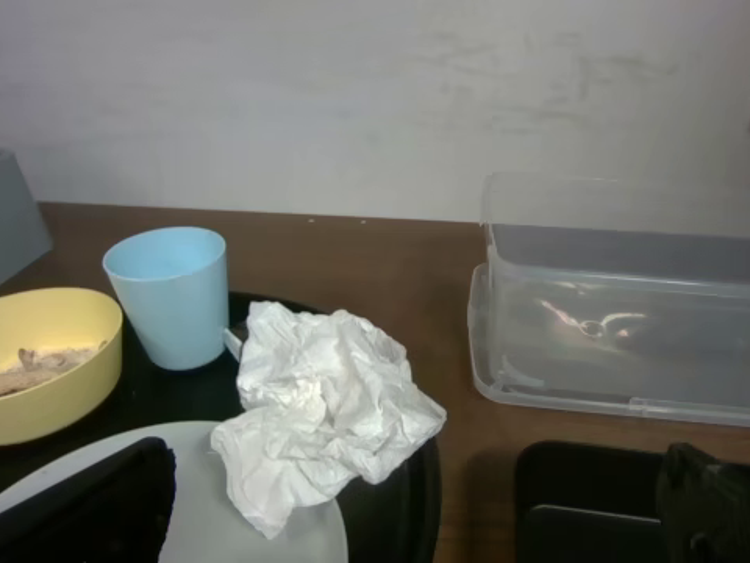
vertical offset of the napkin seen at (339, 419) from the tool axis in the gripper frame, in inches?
4.3 inches down
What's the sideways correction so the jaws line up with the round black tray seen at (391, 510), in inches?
0.5 inches left
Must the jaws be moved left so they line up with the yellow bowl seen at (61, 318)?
yes
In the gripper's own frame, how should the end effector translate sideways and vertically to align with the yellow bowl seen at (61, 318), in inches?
10.1 inches left / 4.1 inches down
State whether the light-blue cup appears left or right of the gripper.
left
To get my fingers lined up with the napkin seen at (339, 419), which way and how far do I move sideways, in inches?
1.6 inches left
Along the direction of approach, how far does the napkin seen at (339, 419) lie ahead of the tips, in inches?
5.6 inches
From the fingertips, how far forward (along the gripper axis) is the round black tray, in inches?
4.7 inches
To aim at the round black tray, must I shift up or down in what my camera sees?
down
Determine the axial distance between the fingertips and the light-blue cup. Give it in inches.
10.7 inches
